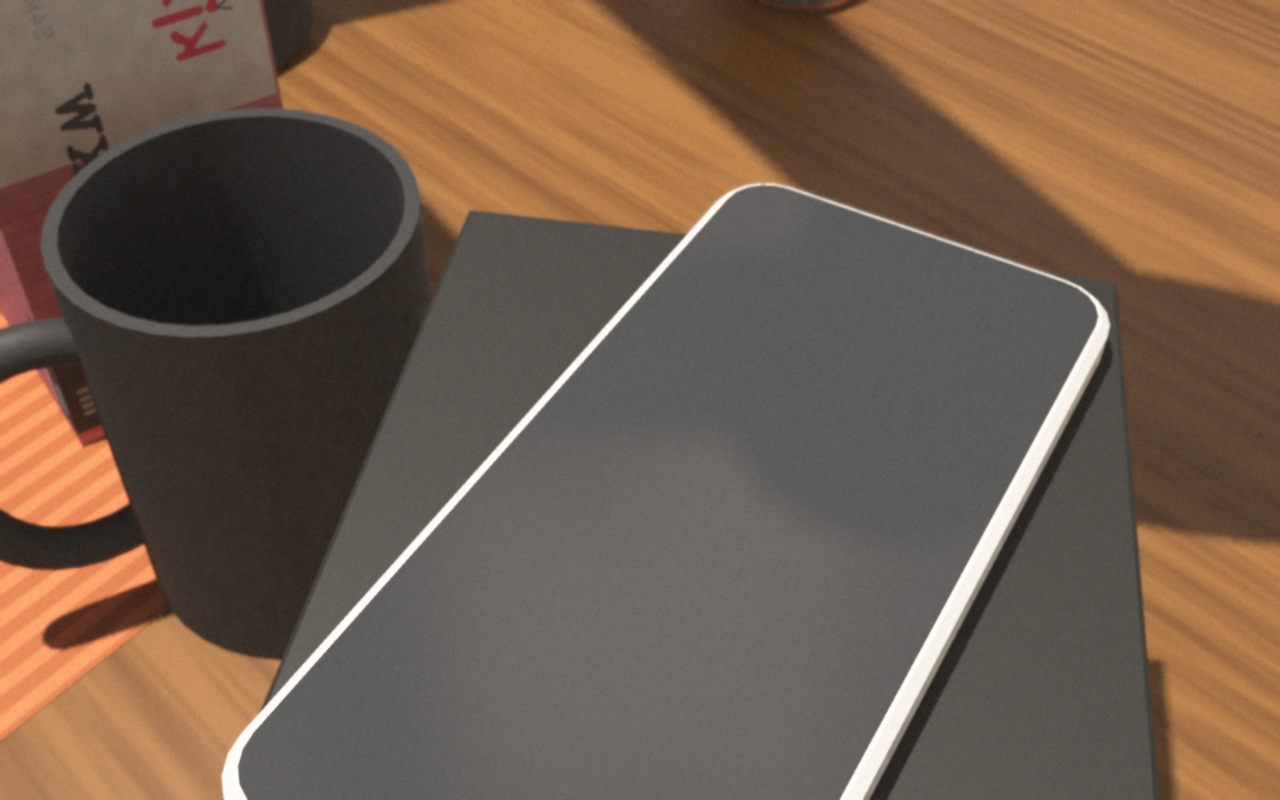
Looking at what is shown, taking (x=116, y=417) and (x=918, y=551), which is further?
(x=116, y=417)

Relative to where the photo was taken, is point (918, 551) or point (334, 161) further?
point (334, 161)

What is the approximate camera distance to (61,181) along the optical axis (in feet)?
1.12

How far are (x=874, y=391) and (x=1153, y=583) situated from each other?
0.17 m

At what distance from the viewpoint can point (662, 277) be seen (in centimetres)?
24.3

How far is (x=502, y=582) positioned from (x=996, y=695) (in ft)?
0.22

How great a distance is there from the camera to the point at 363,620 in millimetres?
194

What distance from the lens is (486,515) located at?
0.21m

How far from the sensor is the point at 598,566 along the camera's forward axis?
0.657ft

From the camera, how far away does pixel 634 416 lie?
22.1 centimetres

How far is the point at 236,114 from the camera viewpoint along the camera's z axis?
1.062ft

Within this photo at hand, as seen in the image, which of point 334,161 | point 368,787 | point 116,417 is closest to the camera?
point 368,787

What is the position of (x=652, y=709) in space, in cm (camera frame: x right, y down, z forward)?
(0.2, 3.8, 18.4)

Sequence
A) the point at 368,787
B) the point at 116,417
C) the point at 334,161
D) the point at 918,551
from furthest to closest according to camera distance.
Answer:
the point at 334,161 → the point at 116,417 → the point at 918,551 → the point at 368,787

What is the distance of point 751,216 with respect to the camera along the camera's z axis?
25.5 centimetres

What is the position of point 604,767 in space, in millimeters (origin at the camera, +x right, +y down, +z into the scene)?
(-4, 44, 178)

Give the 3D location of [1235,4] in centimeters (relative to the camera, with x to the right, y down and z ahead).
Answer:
(22.1, -14.7, 55.5)

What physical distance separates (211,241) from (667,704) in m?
0.20

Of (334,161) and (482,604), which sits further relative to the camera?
(334,161)

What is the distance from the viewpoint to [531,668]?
189 millimetres

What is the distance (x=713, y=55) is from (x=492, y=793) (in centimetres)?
39.3

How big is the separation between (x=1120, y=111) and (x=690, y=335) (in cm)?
32.4

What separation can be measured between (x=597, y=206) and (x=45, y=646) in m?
0.21
